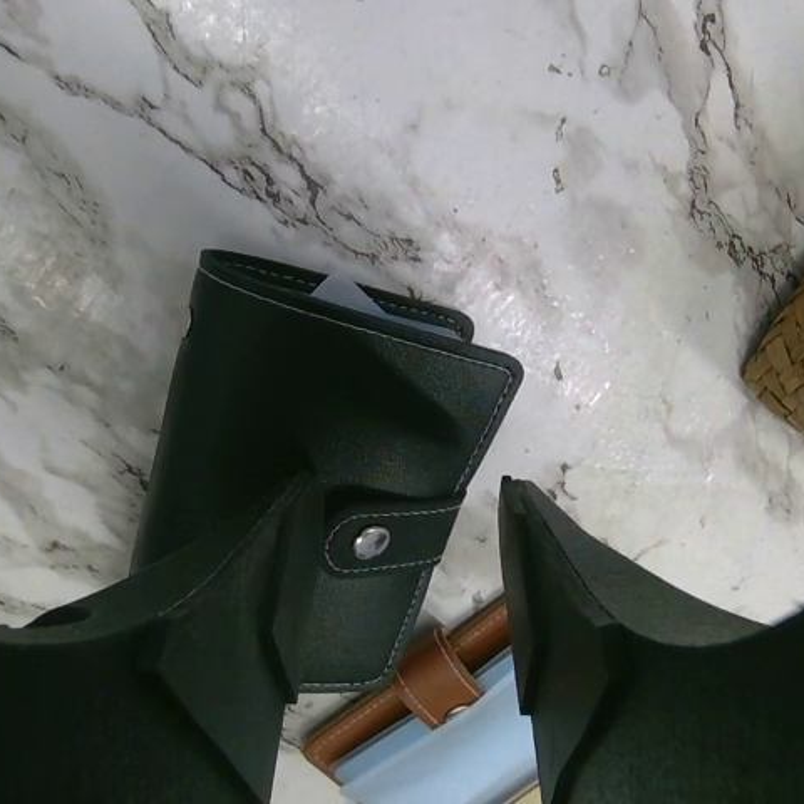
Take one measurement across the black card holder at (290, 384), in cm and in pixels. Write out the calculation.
Real size ≈ 7.2 cm
Edge pixels: (160, 440), (454, 519)
Size in pixels = √((454 − 160)² + (519 − 440)²) = 304 px
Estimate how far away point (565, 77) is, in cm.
16.2
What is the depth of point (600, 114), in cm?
16.8
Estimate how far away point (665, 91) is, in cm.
17.1
